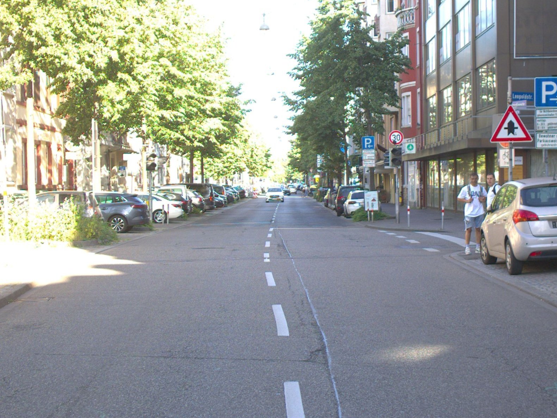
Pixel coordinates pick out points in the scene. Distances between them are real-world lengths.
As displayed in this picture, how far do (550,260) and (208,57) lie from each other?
39274 millimetres

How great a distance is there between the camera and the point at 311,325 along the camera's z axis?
13077 millimetres

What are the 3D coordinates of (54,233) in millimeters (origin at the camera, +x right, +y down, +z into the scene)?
(-5900, 634, 31809)

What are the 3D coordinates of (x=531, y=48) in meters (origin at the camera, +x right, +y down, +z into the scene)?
(9.47, -5.98, 45.31)

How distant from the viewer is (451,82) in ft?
209

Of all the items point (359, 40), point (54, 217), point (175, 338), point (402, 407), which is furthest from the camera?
point (359, 40)

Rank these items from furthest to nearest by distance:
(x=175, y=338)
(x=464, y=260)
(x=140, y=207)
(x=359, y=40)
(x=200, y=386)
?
(x=359, y=40)
(x=140, y=207)
(x=464, y=260)
(x=175, y=338)
(x=200, y=386)

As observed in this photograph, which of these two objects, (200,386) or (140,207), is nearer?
(200,386)

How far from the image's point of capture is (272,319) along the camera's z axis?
13.7 metres

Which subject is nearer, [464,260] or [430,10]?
[464,260]

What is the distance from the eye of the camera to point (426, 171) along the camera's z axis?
248 ft

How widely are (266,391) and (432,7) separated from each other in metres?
63.5

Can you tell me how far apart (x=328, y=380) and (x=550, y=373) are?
1935 mm

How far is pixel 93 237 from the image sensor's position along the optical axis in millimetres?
32250

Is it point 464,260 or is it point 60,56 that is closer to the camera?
point 464,260

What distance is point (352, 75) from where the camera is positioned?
58053mm

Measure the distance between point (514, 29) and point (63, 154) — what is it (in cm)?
2539

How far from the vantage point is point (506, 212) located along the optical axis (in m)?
22.5

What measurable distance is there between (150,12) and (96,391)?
3480cm

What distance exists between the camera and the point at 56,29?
105ft

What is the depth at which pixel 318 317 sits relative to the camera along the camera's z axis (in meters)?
13.9

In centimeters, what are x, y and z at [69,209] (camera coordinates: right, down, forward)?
(-552, 2, 3193)

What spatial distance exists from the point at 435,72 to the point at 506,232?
48816 mm
